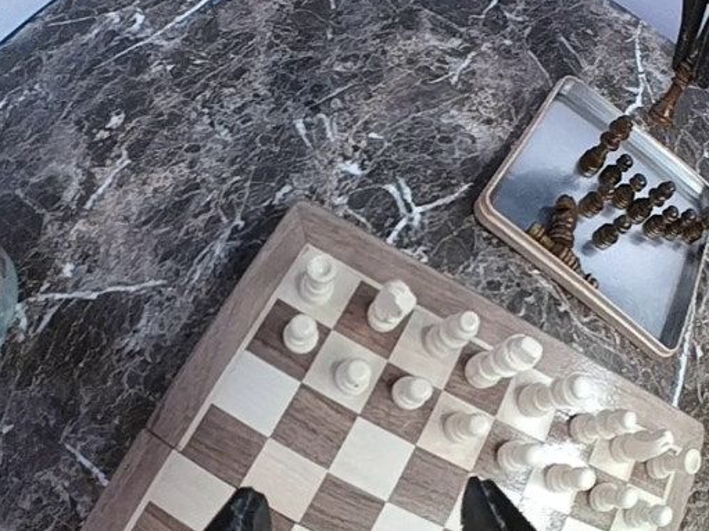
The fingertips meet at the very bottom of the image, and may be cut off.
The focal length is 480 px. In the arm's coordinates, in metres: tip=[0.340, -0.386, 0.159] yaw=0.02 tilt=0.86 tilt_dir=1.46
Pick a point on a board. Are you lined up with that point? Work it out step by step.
Board: at (360, 474)
Spot straight below the gripper: (328, 483)
Error right in the image: about 0.014 m
Error up in the image: about 0.005 m
Image right, in the arm's axes = (cos(yaw), sin(yaw)) = (cos(0.02), sin(0.02)) = (1.000, 0.020)
Image up, in the arm's axes = (-sin(yaw), cos(yaw)) = (-0.020, 1.000)
Move = error right * image right + error up * image up = 0.014 * (1.000, 0.020) + 0.005 * (-0.020, 1.000) = (0.014, 0.005) m
Target = tip + move = (0.340, -0.386) + (0.014, 0.005) = (0.354, -0.381) m
Distance to move = sqrt(0.014^2 + 0.005^2) = 0.015 m
Lined up (within 0.02 m)? 0.015 < 0.02, so yes
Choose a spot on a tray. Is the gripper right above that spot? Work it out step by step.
Tray: at (647, 276)
Spot straight below the gripper: (328, 483)
Error right in the image: about 0.223 m
Error up in the image: about 0.118 m
Image right, in the arm's axes = (cos(yaw), sin(yaw)) = (cos(0.02), sin(0.02)) = (1.000, 0.020)
Image up, in the arm's axes = (-sin(yaw), cos(yaw)) = (-0.020, 1.000)
Move = error right * image right + error up * image up = 0.223 * (1.000, 0.020) + 0.118 * (-0.020, 1.000) = (0.221, 0.122) m
Target = tip + move = (0.340, -0.386) + (0.221, 0.122) = (0.561, -0.264) m
Distance to move = sqrt(0.221^2 + 0.122^2) = 0.252 m
Lined up (within 0.02 m)? 0.252 >= 0.02, so no
